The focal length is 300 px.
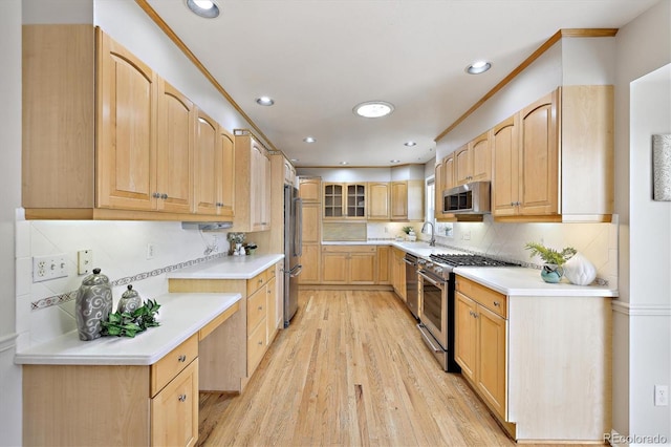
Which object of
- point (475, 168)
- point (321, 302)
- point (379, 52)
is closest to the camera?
point (379, 52)

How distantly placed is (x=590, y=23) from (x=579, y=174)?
35.1 inches

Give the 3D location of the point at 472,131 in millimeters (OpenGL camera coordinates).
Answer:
(1427, 957, -3125)

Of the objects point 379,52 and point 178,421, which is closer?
point 178,421

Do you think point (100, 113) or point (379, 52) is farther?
point (379, 52)

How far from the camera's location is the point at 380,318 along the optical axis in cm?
428

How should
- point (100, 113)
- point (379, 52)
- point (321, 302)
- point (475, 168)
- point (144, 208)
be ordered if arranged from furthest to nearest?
point (321, 302) → point (475, 168) → point (379, 52) → point (144, 208) → point (100, 113)

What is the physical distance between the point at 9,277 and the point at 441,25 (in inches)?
97.4

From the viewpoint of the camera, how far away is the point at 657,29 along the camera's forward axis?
63.6 inches

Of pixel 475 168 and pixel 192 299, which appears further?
pixel 475 168

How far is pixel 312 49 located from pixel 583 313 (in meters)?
2.43

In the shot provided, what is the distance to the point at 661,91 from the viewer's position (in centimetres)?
173

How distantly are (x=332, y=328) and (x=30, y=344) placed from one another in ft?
9.78

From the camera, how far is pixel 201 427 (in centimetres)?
199

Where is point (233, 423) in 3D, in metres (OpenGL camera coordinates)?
(-0.70, -1.36, -2.04)

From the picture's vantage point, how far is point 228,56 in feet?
7.03

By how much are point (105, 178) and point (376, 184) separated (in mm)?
5353

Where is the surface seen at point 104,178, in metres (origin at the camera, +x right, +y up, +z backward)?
(-0.97, 0.19, -1.26)

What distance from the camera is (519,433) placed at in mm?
1876

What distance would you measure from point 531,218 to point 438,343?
4.96 ft

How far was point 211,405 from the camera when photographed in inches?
88.0

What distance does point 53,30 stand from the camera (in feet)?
4.13

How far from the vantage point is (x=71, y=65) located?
124 cm
